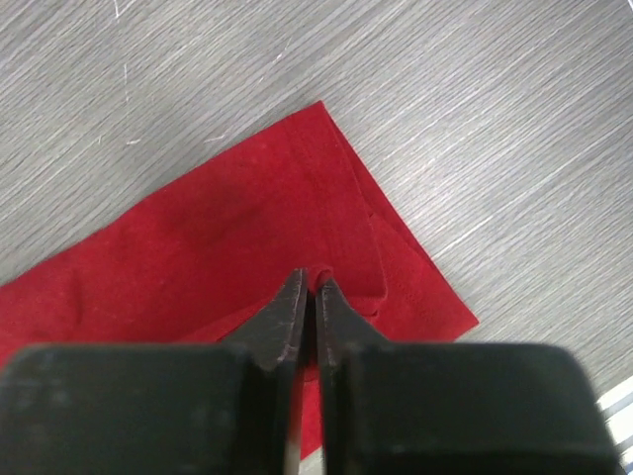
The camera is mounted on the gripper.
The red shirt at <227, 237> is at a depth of 23.2 cm.
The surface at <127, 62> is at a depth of 21.6 cm.
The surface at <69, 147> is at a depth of 22.3 cm.
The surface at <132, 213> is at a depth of 22.7 cm.
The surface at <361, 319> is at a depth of 9.6 cm.
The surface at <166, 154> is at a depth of 22.6 cm.
